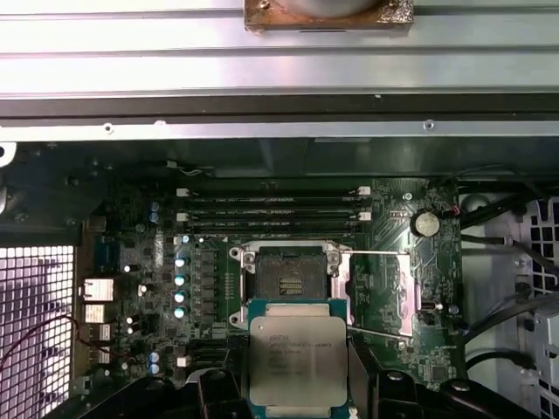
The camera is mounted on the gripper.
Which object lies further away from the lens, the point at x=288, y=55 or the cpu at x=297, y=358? the point at x=288, y=55
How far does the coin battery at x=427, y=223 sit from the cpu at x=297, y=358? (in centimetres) 18.5 centimetres
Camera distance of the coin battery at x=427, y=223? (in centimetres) 28.5 centimetres
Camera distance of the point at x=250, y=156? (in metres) 0.235 metres
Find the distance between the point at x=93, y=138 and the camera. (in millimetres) 149 millimetres
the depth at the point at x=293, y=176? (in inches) 11.6 inches
